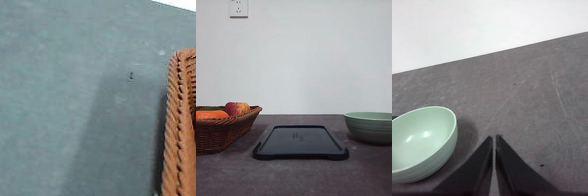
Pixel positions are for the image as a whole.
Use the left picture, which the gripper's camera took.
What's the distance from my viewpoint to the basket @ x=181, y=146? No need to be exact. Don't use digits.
Twenty-six centimetres
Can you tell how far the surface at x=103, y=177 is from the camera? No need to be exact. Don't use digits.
Thirty-three centimetres
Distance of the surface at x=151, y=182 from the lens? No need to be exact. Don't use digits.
Thirty-three centimetres
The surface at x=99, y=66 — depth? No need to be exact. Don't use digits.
Forty-nine centimetres
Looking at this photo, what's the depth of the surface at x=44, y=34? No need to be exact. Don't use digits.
Fifty-three centimetres
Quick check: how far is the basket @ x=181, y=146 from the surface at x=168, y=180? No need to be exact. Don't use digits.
Three centimetres
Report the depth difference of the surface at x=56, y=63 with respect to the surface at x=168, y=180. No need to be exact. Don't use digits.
Twenty-four centimetres
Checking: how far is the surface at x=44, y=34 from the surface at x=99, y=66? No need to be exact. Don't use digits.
Nine centimetres
